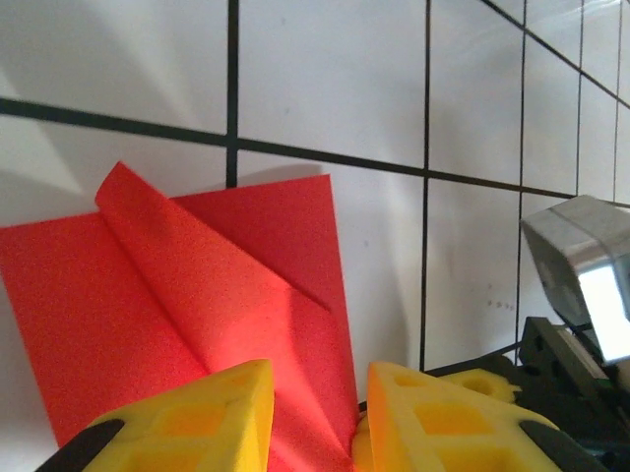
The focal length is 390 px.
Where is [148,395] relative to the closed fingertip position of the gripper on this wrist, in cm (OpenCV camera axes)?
(-4.7, 0.9, 1.3)

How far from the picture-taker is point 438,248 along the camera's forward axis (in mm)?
190

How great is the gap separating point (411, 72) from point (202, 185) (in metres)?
0.113

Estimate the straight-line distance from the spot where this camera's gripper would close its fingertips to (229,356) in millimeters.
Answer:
38

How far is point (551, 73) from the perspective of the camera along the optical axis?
0.270 meters

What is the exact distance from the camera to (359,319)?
0.158 m

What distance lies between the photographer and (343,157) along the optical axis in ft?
0.491

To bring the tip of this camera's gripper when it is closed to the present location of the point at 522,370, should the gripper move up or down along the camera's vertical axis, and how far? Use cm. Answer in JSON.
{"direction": "down", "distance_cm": 1.9}

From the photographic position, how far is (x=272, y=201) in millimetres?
129

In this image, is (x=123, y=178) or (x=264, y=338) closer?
(x=123, y=178)

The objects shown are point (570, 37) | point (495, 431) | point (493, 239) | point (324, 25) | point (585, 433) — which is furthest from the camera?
point (570, 37)

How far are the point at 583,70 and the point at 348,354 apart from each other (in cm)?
31.1

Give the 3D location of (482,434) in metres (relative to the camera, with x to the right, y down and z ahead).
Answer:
(0.027, 0.031, 0.062)

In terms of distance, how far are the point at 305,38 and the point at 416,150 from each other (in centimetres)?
7.1

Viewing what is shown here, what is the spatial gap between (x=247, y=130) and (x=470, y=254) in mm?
142

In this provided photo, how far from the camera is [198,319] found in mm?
113

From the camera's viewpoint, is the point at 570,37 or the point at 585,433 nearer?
the point at 585,433

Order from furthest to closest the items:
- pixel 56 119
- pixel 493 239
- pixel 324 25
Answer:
pixel 493 239 → pixel 324 25 → pixel 56 119

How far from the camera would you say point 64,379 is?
3.71 inches

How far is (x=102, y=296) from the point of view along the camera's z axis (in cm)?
9.9

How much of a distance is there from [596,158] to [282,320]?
1.115 feet

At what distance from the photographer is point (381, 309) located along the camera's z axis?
6.53 inches

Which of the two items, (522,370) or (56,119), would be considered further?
(522,370)

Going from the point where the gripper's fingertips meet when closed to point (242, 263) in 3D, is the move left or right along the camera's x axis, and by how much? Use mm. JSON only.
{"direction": "left", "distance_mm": 23}

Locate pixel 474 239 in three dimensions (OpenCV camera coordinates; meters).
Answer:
(0.088, 0.001, 0.212)

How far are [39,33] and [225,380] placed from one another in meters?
0.090

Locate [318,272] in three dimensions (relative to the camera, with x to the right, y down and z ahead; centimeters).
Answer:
(0.2, 1.3, 14.2)
